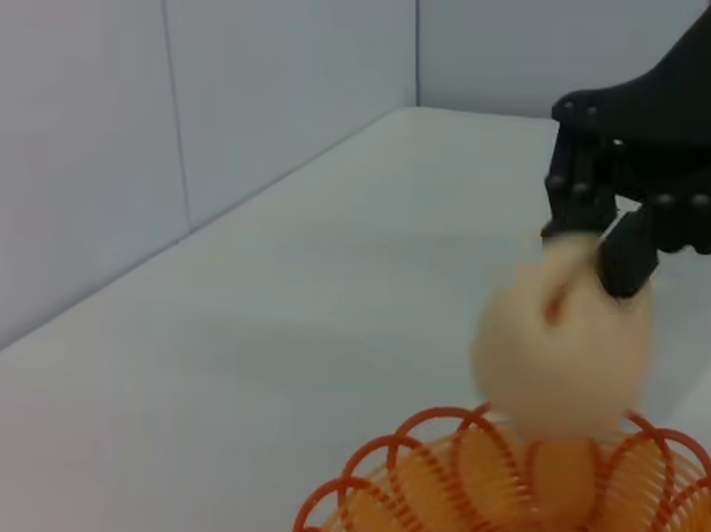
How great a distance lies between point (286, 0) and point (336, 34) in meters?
0.09

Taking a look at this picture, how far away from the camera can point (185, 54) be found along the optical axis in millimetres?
651

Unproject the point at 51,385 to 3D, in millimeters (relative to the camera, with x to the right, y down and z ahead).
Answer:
(-154, 61, 510)

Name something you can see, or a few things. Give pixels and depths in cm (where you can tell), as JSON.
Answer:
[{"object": "egg yolk pastry", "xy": [562, 341]}, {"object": "table", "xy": [187, 412], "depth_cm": 48.2}]

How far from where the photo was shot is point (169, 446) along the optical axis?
455 millimetres

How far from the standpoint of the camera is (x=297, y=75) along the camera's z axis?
78.2 centimetres

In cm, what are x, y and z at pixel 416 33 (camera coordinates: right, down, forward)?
(5.9, -22.6, 97.3)

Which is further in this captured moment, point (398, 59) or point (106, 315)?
point (398, 59)

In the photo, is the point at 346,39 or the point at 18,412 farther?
the point at 346,39

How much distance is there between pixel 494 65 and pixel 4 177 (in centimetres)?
55.2

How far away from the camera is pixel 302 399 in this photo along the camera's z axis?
1.607 ft

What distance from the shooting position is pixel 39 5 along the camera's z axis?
20.97 inches

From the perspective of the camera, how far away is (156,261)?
65.3cm

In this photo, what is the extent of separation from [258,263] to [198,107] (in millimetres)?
115

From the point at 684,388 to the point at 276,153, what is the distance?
394 millimetres

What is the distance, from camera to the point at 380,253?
65.7cm

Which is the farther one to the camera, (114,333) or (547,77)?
(547,77)

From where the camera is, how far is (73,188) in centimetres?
57.9
